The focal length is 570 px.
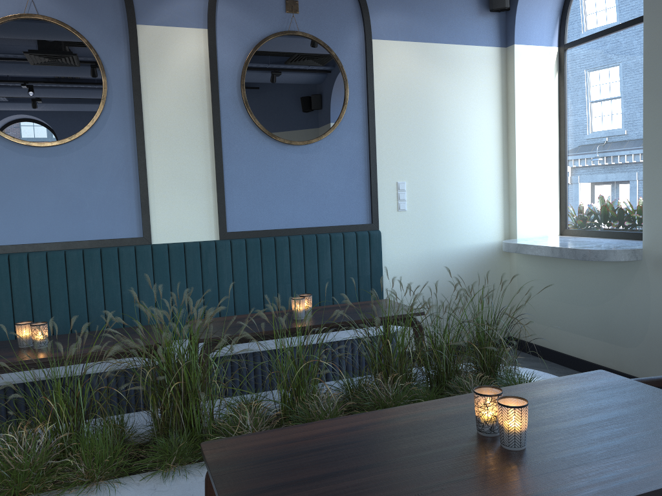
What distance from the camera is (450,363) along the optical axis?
8.49 ft

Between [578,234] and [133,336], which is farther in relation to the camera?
[578,234]

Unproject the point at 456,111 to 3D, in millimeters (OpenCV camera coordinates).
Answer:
(1069, -1168, 4898)

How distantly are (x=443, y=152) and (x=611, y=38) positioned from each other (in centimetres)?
158

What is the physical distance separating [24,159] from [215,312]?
2455 millimetres

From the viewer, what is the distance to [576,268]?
4.43 metres

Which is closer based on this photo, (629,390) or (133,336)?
(629,390)

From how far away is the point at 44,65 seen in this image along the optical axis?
3.78m

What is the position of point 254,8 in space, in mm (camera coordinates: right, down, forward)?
(-567, -1774, 4246)

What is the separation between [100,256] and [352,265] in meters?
1.87

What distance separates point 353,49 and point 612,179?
2349mm

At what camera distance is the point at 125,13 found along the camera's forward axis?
3943 mm

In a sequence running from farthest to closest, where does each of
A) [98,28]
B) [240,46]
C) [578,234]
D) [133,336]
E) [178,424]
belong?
[578,234] > [240,46] > [98,28] > [133,336] > [178,424]

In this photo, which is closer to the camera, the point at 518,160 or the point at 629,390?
the point at 629,390

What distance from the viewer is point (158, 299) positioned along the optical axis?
4.07 m

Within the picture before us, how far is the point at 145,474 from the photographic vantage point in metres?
2.03

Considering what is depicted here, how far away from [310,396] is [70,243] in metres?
2.40

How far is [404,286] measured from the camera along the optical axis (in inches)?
190

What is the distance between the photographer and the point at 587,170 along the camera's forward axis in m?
4.90

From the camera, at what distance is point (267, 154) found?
171 inches

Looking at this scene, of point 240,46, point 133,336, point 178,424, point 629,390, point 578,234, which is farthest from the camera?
point 578,234

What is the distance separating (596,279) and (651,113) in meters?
1.23

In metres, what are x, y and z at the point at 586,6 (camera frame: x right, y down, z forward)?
(2.14, -2.02, 4.79)
